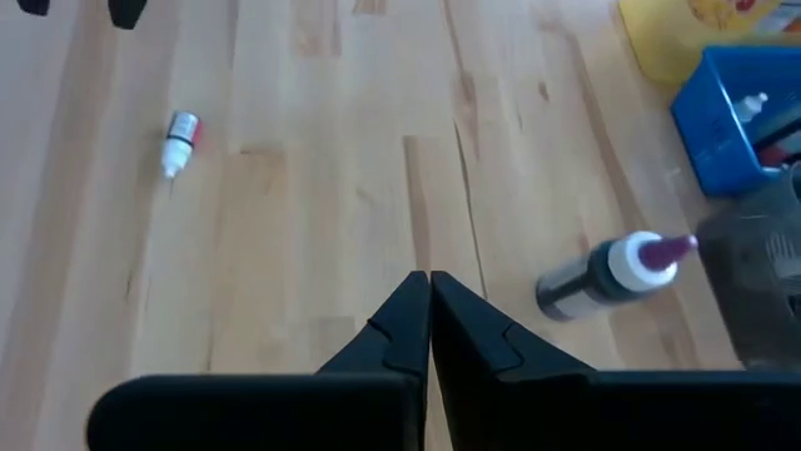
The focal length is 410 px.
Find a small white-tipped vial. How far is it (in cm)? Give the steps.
Pixel: (184, 125)
Endpoints: (167, 178), (189, 113)
Span in the image = sqrt((189 - 167)^2 + (178 - 113)^2) = 69 px
True span ≈ 4.9 cm
Distance from the camera = focal length * true span / span in the image = 410 * 4.9 / 69 = 29.1 cm
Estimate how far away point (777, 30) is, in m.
0.31
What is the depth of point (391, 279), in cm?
27.6
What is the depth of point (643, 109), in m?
0.36
